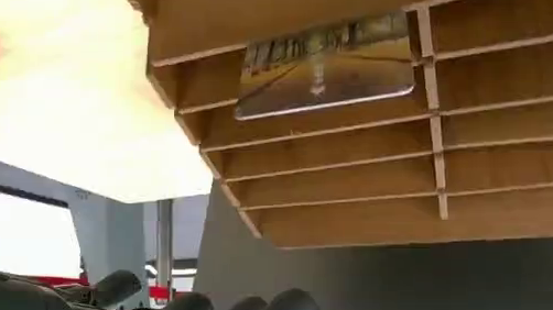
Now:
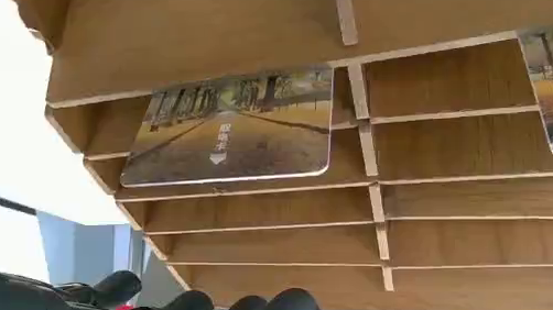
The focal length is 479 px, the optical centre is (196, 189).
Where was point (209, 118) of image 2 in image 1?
[304, 60]
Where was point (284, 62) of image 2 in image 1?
[362, 11]
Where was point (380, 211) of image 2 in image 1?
[439, 141]
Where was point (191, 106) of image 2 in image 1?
[283, 53]
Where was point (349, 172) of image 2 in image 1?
[414, 106]
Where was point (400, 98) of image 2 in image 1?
[460, 35]
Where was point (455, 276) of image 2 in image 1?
[504, 201]
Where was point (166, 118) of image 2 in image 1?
[264, 64]
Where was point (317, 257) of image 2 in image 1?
[380, 191]
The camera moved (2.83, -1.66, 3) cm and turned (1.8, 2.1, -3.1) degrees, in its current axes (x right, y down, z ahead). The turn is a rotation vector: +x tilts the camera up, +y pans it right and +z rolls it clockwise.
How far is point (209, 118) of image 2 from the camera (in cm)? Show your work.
Match in image 1: (304, 60)
Lens distortion: small
With the camera's turn undone = (304, 60) rotated by (-1.8, -2.1, 3.1) degrees = (291, 82)
Parallax in x = 291 - 209 = 82 px
Pixels from centre = 291 - 196 = 95 px
Depth = (focal length * move right - pixels from centre * move ahead) / parallax = (479 * 2.83 - 95 * 3) / 82 = (1355.57 - 285) / 82 = 1070.57 / 82 = 13.1 cm
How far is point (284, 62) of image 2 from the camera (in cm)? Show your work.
Match in image 1: (362, 11)
Lens distortion: small
With the camera's turn undone = (362, 11) rotated by (-1.8, -2.1, 3.1) degrees = (350, 38)
Parallax in x = 350 - 284 = 66 px
Pixels from centre = 350 - 196 = 154 px
Depth = (focal length * move right - pixels from centre * move ahead) / parallax = (479 * 2.83 - 154 * 3) / 66 = (1355.57 - 462) / 66 = 893.57 / 66 = 13.5 cm
